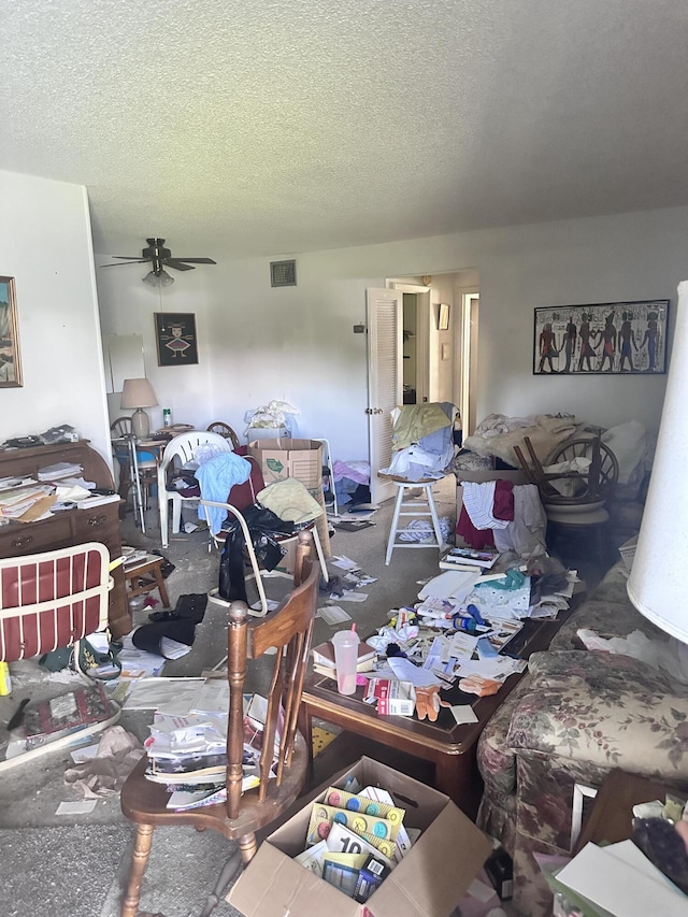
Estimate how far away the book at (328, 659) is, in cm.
206.2
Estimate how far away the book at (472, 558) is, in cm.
314.8
